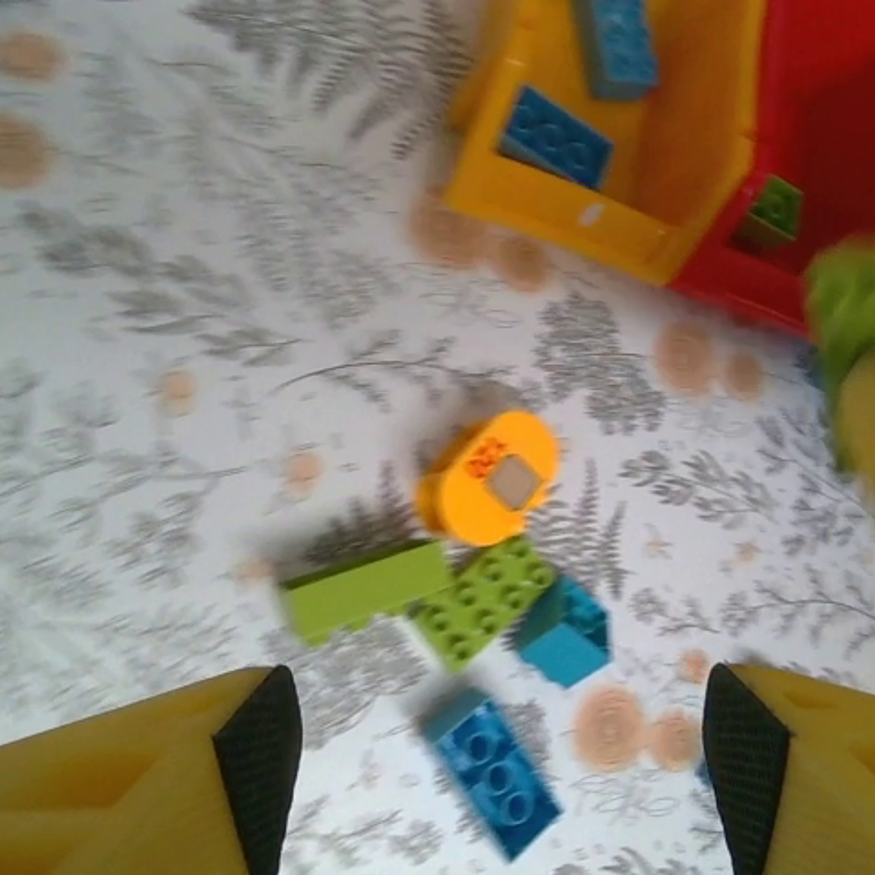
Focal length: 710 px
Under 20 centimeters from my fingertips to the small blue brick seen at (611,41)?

No.

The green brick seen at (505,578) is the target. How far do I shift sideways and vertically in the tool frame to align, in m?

right by 0.005, down by 0.122

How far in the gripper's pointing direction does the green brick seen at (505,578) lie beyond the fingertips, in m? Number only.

0.188

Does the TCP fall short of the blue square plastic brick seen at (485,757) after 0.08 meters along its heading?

Yes.

